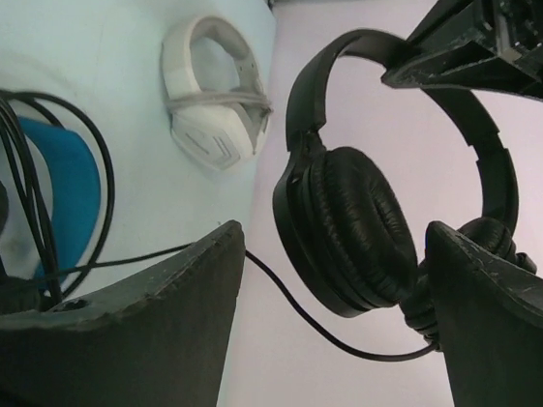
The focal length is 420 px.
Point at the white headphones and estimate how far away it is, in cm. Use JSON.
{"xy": [218, 119], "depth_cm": 49.8}
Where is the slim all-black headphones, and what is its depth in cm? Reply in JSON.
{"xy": [346, 240], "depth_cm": 15.8}
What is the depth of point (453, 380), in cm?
11.1
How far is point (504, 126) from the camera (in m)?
0.708
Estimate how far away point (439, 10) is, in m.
0.244
